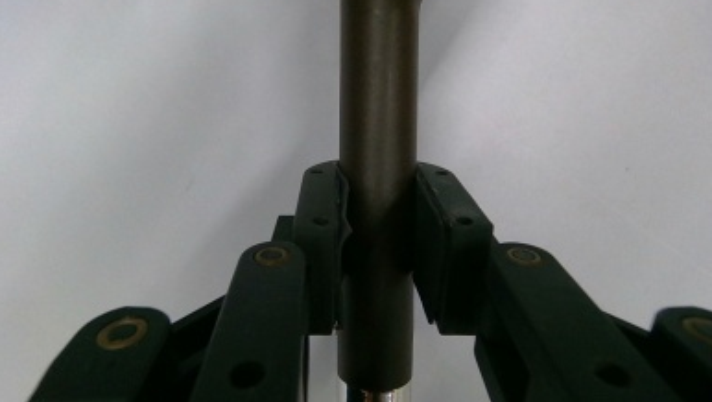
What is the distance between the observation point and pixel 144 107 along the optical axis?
0.402ft

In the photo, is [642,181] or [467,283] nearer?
[467,283]

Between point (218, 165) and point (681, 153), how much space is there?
15.4 cm

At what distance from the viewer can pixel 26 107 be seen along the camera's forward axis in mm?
120

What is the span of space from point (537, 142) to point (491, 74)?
27mm

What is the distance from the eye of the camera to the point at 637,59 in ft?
0.432

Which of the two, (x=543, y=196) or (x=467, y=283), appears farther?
(x=543, y=196)

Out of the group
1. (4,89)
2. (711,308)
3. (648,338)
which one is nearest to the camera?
(648,338)

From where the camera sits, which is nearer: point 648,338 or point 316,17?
point 648,338

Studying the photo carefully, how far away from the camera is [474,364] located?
13.8 cm

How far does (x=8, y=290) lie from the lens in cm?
12.5

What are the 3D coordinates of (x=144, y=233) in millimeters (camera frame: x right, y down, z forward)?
(-67, 10, 126)

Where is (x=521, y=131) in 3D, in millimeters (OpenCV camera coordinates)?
(54, -23, 131)

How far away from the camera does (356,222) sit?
0.086 m

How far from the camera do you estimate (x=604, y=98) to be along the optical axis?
132 mm

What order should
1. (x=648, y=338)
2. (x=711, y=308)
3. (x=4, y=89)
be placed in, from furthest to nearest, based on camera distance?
(x=711, y=308)
(x=4, y=89)
(x=648, y=338)

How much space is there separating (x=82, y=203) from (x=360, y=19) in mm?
105

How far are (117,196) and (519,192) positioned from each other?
0.130 m

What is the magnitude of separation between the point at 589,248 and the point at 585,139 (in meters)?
0.037

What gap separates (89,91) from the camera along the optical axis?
12.1 cm

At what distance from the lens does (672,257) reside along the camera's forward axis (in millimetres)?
139

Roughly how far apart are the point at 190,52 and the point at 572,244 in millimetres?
139

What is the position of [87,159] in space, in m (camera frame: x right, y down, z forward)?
(-0.084, -0.013, 0.123)
